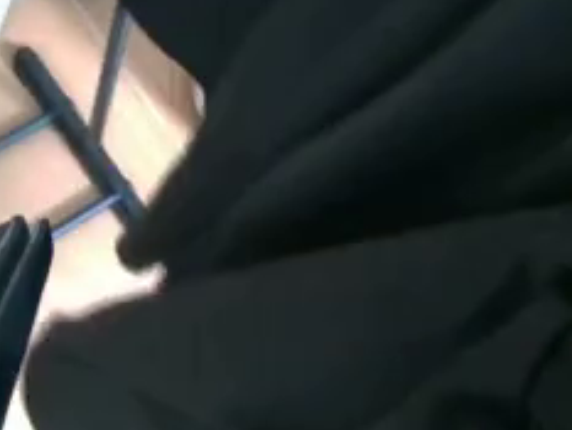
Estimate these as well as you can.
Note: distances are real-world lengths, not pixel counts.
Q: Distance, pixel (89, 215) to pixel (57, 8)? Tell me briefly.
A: Somewhere around 0.37 m.
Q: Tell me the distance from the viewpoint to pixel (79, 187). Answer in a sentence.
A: Pixel (79, 187) sits about 1.27 m away.
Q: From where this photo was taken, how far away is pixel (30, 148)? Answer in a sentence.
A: It's roughly 1.27 m from the lens.
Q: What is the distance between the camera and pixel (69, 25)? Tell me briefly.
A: Roughly 1.36 m from the viewpoint.
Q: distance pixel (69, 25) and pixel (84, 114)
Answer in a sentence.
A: I get 0.16 m.
